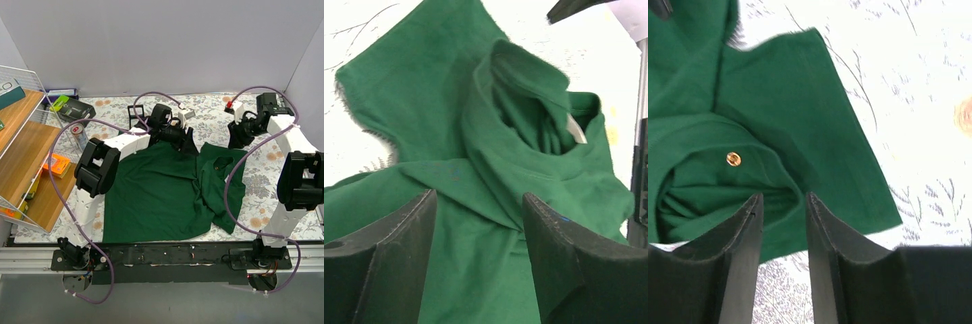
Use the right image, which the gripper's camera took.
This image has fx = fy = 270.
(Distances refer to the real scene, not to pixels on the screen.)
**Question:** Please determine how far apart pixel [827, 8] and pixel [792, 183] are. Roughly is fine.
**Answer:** 15 centimetres

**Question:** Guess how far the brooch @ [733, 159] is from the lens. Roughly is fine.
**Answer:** 25 centimetres

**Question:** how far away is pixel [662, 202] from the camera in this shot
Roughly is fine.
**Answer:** 23 centimetres

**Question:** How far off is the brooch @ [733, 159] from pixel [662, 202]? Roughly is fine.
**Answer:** 7 centimetres

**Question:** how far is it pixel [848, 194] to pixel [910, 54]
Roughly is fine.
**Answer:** 13 centimetres

